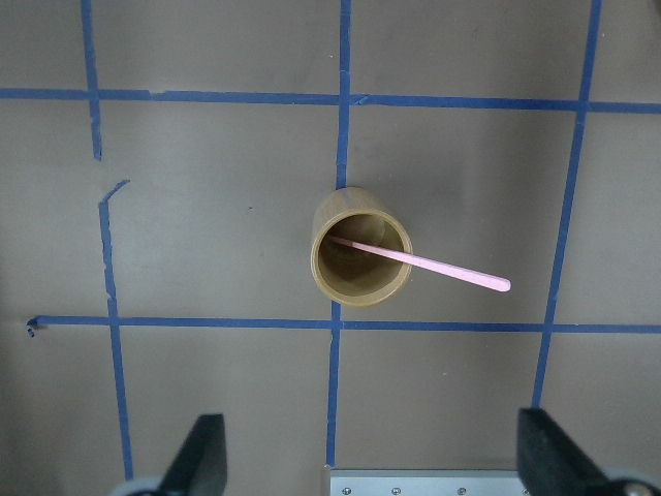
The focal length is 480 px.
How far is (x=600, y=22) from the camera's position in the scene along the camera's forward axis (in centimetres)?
45.8

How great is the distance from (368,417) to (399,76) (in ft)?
1.258

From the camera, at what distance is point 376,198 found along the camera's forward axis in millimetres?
463

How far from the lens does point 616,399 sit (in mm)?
566

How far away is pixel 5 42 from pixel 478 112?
0.463 m

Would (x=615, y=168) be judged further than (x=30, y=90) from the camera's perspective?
Yes

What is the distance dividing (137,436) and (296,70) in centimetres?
45.6

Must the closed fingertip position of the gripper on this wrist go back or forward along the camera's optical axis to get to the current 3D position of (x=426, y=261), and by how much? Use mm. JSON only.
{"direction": "forward", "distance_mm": 199}

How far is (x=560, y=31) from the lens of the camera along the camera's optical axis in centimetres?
46.0

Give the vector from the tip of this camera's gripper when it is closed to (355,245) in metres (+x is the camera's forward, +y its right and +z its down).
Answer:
(0.277, 0.007, -0.060)

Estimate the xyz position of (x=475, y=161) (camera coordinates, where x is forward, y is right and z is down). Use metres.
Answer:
(0.491, 0.143, -0.085)

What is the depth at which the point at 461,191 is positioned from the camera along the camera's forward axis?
0.498m

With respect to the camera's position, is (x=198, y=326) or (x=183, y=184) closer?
(x=183, y=184)

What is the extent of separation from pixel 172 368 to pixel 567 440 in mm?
495

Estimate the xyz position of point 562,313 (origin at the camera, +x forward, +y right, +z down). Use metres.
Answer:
(0.536, 0.254, 0.077)

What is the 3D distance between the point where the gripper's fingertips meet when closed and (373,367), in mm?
399

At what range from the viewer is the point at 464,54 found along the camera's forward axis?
463mm

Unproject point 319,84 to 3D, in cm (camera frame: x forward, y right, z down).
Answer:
(46.8, -1.7, -15.7)

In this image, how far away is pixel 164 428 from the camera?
0.565 m

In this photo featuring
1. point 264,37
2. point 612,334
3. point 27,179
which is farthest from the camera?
point 612,334

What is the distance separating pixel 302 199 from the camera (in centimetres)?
49.7

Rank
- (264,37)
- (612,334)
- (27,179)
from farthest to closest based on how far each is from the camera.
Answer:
(612,334) → (27,179) → (264,37)

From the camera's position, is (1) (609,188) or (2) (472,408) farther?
(2) (472,408)

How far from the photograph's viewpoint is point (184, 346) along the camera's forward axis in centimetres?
53.7

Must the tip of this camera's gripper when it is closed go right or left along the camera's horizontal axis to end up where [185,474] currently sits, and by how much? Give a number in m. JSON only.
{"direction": "left", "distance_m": 0.046}

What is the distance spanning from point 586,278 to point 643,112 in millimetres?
181

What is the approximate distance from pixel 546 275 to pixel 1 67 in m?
0.595
